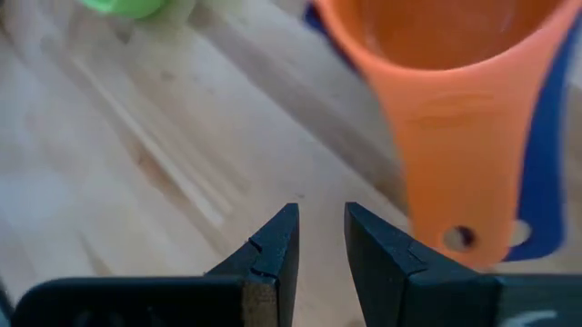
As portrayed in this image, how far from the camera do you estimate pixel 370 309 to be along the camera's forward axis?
80 mm

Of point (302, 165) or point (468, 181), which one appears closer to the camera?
point (468, 181)

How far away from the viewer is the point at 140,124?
0.219m

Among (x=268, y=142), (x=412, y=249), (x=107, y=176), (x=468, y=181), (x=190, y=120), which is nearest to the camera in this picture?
(x=412, y=249)

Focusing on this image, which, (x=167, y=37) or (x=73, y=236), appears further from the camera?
(x=73, y=236)

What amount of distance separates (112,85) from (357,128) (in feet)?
0.650

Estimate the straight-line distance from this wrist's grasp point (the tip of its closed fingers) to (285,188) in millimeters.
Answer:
66

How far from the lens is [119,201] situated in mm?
227

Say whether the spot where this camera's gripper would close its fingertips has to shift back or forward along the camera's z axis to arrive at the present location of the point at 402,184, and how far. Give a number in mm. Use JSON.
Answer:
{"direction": "forward", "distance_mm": 38}

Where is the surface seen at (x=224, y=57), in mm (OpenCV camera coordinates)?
(-47, -69, 190)

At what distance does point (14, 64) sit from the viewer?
0.940 feet

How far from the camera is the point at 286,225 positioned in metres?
0.083

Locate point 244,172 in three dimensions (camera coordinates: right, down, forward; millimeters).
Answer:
(-33, 5, 183)

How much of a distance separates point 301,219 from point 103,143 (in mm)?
179

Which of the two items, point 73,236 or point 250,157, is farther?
point 73,236

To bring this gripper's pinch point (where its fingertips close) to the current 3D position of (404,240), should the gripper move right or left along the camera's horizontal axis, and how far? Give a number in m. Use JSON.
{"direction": "right", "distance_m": 0.017}

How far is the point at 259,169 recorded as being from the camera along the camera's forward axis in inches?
7.05

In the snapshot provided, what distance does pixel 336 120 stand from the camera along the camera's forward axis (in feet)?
0.527

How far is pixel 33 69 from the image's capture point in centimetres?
27.4

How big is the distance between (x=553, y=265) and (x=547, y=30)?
3.94 inches

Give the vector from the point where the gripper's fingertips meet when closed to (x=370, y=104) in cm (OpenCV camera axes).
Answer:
(2.8, -4.9, 4.4)

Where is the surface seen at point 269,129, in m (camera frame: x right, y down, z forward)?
(-0.016, -0.021, 0.176)

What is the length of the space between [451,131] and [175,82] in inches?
7.19

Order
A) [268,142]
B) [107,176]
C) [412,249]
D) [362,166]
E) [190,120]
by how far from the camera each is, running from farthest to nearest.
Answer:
[107,176] > [190,120] > [268,142] > [362,166] > [412,249]

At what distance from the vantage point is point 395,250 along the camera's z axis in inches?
2.74

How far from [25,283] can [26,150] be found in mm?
127

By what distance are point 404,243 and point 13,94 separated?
0.384 meters
